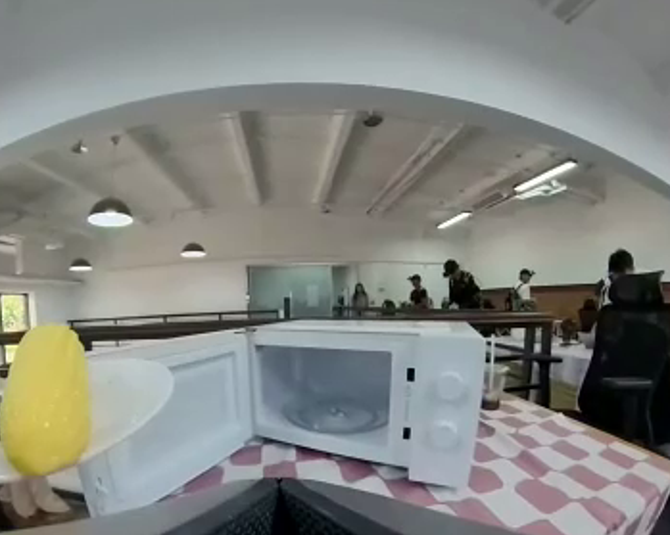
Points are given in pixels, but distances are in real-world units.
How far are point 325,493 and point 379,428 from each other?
48.6 cm

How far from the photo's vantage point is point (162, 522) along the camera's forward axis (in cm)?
5.1

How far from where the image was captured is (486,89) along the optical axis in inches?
64.85

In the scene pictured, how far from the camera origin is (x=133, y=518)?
4.9 centimetres

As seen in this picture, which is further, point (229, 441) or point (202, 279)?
point (202, 279)

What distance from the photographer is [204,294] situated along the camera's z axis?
16.269 feet

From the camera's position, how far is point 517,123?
1740 mm

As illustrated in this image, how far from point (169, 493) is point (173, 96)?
1717 millimetres

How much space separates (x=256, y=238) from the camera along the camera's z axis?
18.028 feet

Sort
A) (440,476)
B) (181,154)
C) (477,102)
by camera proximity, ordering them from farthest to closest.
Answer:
1. (181,154)
2. (477,102)
3. (440,476)

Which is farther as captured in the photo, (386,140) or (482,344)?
(386,140)

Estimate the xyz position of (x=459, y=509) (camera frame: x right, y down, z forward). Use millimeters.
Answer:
(202, 341, 329)

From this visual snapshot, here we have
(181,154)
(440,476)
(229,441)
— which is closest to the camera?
(440,476)

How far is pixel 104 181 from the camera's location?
3725 millimetres

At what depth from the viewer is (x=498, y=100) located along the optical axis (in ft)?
5.403

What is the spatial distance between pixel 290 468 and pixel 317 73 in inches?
67.70

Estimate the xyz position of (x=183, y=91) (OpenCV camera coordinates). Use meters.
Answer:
(-0.732, -0.952, 1.314)

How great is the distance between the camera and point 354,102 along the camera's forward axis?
1612 millimetres

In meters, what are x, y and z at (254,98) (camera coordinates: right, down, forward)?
(-0.399, -0.928, 1.476)

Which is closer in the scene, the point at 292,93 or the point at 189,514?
the point at 189,514

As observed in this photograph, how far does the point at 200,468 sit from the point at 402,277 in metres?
5.708

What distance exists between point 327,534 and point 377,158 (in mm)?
5133

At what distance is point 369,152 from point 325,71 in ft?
10.857
